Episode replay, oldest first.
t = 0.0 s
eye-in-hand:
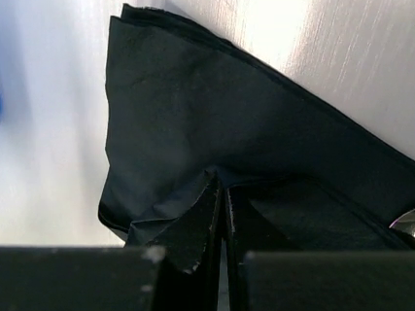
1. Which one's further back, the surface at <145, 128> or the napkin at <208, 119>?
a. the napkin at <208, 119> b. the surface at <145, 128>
b.
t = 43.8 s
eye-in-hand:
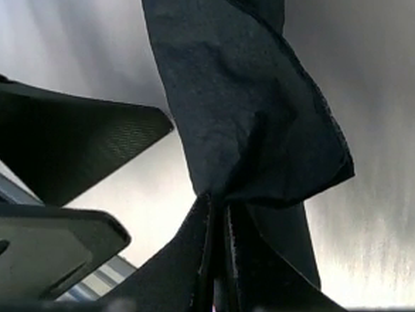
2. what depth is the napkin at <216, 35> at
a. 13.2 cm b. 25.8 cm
a.
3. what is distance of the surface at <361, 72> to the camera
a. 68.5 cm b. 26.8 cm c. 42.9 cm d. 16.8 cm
d.
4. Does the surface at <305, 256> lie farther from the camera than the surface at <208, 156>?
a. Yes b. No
a.
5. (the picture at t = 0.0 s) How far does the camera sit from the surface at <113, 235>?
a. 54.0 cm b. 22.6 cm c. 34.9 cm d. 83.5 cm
b.
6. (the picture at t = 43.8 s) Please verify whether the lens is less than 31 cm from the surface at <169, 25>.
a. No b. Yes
b.
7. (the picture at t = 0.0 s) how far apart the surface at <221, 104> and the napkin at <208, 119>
0.9 cm.
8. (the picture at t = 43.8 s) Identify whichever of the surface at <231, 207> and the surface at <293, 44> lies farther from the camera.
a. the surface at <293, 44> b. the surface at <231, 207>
a.
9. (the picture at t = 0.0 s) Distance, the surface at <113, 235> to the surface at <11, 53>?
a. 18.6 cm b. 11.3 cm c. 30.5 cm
b.
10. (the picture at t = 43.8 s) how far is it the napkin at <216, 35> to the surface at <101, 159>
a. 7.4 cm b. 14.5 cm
b.
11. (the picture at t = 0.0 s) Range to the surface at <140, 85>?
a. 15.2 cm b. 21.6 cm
a.
